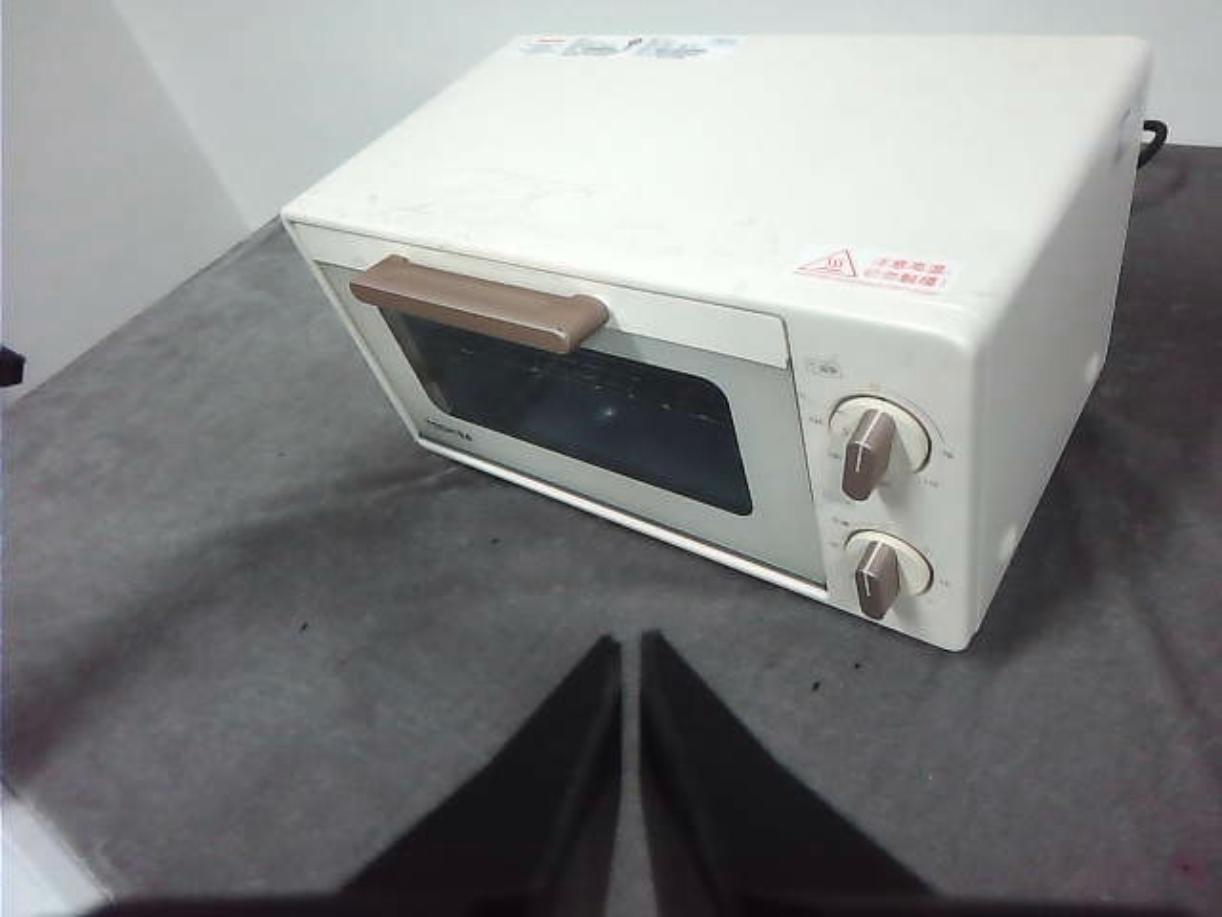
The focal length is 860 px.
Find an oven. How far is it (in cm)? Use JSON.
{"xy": [764, 308], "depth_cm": 29.4}
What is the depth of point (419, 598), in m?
0.512
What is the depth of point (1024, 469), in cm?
35.7
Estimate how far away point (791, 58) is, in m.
0.416
